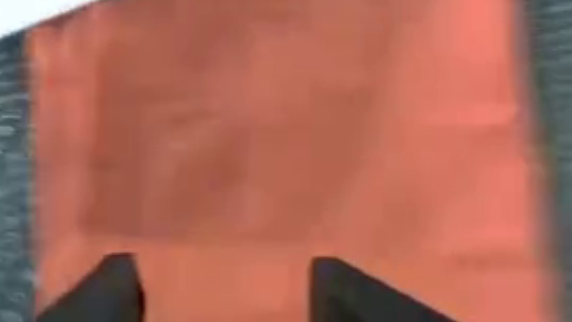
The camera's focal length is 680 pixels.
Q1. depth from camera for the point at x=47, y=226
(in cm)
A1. The depth is 15.6 cm.

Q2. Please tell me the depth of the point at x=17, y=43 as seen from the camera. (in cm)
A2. The camera is 16.5 cm from the point at x=17, y=43.

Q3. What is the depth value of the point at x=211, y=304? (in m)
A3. That's 0.164 m.

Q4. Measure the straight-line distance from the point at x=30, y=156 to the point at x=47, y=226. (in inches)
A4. 0.7 in

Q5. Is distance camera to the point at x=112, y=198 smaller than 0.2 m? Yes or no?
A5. yes

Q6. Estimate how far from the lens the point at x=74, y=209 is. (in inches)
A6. Estimated at 6.2 in.

